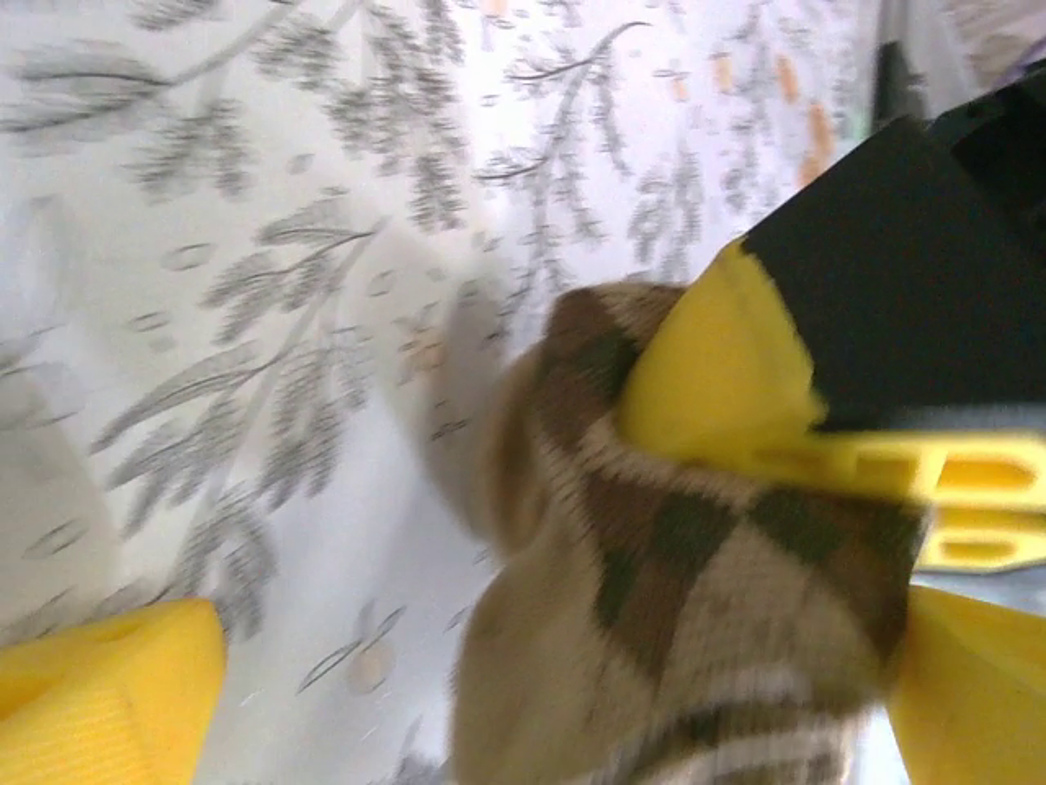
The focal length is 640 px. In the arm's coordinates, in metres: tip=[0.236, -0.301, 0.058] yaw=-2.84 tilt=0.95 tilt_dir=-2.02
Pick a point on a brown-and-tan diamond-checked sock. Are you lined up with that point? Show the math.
Brown-and-tan diamond-checked sock: pixel (688, 625)
Where the gripper would land, going straight down: (540, 626)
Gap right in the picture ≈ 0.004 m
Gap up in the picture ≈ 0.002 m
Picture right, in the arm's axes = (cos(yaw), sin(yaw)) = (cos(-2.84), sin(-2.84)) = (-0.955, -0.297)
Picture up, in the arm's axes = (-sin(yaw), cos(yaw)) = (0.297, -0.955)
Move = gap right · picture right + gap up · picture up = 0.004 · (-0.955, -0.297) + 0.002 · (0.297, -0.955) = (-0.003, -0.003) m
New position = tip + move = (0.236, -0.301) + (-0.003, -0.003) = (0.233, -0.304) m
Length of the move = √((-0.003)² + (-0.003)²) = 0.004 m
Lined up (within 0.02 m)? 0.004 < 0.02, so yes
